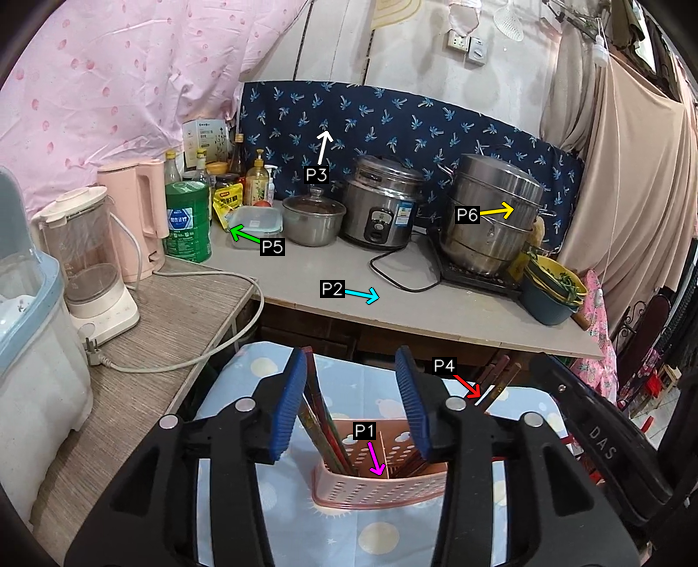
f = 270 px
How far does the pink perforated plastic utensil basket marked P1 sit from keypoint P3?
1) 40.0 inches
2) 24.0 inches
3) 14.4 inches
1
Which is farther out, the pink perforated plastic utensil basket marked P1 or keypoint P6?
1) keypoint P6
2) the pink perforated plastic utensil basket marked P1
1
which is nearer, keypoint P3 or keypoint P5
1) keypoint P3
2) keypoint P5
2
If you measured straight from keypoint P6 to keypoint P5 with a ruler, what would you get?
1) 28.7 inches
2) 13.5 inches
1
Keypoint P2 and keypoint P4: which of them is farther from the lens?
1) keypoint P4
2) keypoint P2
2
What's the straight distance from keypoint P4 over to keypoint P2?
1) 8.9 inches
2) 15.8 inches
2
